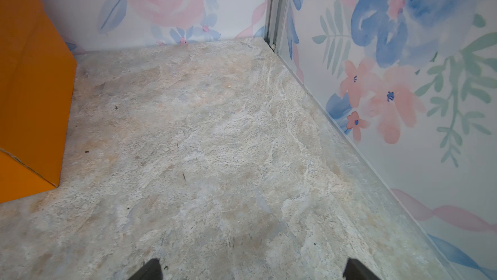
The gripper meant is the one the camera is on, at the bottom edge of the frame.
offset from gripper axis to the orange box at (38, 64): left by 26.8 cm; up by 8.4 cm
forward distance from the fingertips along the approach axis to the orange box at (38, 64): 18.9 cm
